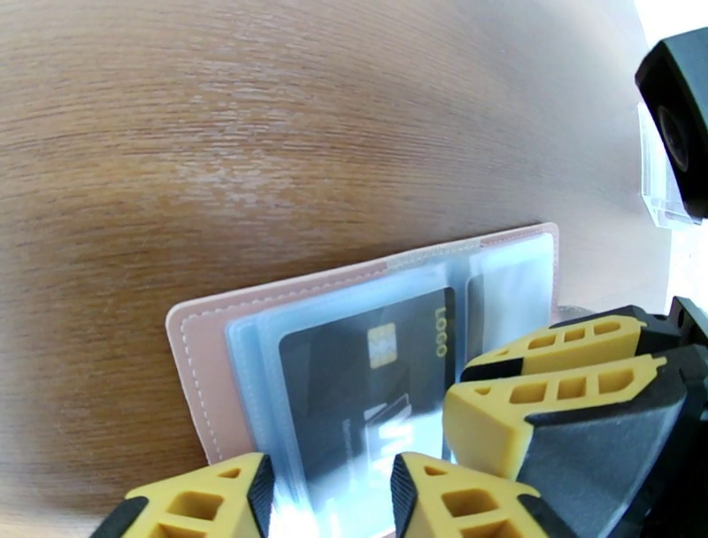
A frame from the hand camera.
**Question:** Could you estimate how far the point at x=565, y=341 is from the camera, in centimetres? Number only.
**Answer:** 10.6

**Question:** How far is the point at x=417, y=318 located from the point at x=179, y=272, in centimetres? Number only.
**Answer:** 6.7

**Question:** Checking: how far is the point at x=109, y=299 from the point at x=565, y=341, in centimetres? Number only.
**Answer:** 13.3

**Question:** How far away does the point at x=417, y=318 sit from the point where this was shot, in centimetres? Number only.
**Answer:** 10.7

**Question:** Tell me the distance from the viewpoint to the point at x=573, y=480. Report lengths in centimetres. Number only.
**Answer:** 6.0

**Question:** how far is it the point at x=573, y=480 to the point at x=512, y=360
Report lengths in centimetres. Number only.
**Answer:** 4.8

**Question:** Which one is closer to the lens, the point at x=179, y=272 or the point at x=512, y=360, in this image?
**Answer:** point at x=179, y=272

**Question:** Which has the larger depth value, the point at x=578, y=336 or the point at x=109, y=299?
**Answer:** point at x=578, y=336

